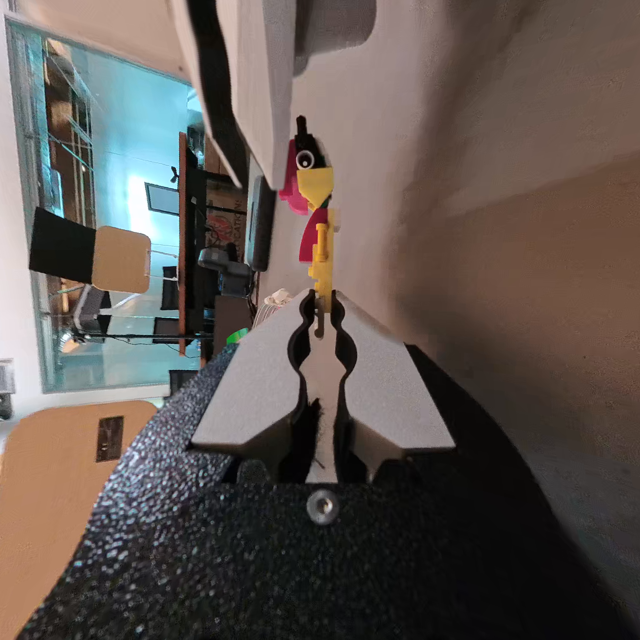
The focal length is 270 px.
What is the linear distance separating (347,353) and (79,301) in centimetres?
179.4

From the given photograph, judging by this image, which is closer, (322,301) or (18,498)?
(322,301)

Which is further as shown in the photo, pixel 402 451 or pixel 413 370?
pixel 413 370

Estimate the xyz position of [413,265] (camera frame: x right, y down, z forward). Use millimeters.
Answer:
(45, -26, 130)

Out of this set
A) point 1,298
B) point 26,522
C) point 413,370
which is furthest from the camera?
point 1,298

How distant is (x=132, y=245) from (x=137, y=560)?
1.736 metres

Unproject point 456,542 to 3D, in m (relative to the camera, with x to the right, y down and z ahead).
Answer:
(0.023, 0.038, 0.045)

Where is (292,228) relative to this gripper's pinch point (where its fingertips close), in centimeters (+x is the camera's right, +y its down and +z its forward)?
(-3.0, -8.7, 14.6)

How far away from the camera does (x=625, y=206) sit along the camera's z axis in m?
0.066

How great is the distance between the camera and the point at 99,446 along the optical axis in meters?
0.451

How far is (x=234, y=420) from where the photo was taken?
0.228 feet

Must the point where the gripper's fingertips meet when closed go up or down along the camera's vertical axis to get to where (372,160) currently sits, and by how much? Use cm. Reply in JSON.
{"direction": "up", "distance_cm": 8.2}

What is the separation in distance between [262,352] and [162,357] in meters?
4.196

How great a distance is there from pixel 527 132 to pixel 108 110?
14.151 ft

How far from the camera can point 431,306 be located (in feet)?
0.392

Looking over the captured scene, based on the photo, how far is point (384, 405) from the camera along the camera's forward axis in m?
0.074

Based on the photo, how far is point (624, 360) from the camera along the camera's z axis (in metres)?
0.065

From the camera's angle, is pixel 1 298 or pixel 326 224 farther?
pixel 1 298

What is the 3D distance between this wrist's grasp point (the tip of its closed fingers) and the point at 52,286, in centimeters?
436.9

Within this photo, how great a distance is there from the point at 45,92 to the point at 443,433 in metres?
4.563

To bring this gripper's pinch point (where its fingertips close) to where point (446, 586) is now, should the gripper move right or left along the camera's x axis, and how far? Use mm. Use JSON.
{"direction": "right", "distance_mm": 19}

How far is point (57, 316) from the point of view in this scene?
10.732 feet

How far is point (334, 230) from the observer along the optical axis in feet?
0.416

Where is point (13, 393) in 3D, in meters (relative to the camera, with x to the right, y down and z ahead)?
(-3.455, 0.826, 3.030)

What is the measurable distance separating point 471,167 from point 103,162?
13.637 feet

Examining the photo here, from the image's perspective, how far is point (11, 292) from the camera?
2.861 meters

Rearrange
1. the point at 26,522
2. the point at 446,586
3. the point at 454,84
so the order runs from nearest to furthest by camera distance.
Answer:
the point at 446,586 < the point at 454,84 < the point at 26,522
